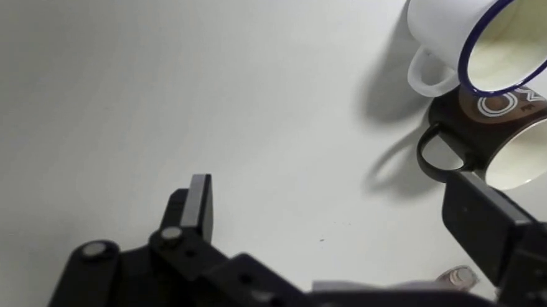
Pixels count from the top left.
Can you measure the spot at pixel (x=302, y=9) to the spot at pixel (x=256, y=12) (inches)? 1.5 in
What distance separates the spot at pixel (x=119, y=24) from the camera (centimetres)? 28.2 cm
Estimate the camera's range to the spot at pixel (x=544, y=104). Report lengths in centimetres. 38.6 cm
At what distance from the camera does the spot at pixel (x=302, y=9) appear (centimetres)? 32.4 cm
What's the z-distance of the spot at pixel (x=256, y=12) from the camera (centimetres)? 31.2 cm
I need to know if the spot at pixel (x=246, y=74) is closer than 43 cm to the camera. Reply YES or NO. YES
